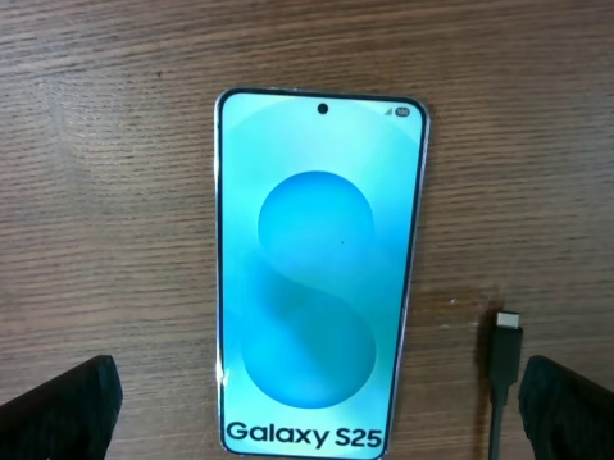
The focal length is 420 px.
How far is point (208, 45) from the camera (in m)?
0.140
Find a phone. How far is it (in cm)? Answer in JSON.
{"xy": [322, 151], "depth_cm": 14.2}
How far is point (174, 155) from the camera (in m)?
0.150
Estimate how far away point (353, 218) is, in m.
0.148
